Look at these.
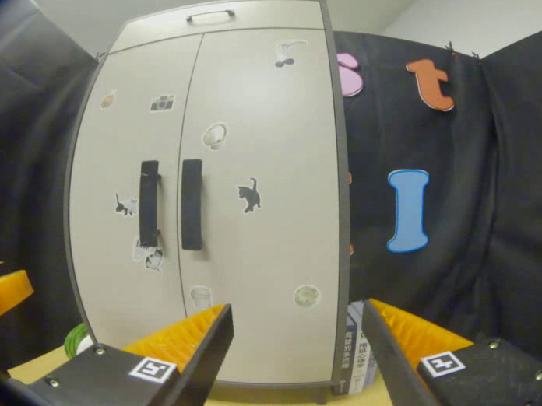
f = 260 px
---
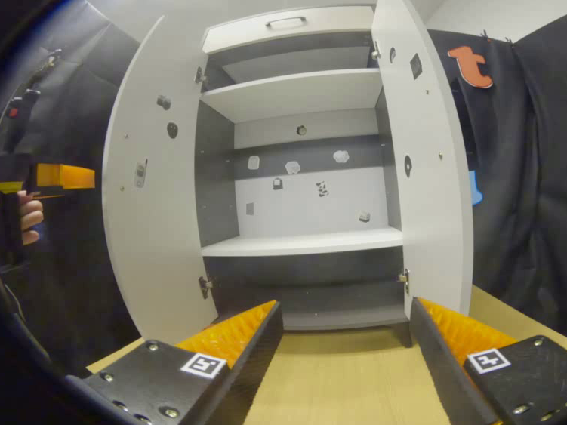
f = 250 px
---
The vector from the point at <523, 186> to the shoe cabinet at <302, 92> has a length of 654 millimetres.
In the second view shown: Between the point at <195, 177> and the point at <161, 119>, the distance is 143 millimetres.
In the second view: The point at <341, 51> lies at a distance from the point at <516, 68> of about 606 millimetres.
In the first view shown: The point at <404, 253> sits 687 millimetres from the camera.
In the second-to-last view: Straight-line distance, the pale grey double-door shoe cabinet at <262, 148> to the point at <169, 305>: 350 millimetres.
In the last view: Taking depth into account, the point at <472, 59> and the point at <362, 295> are 831 millimetres apart.
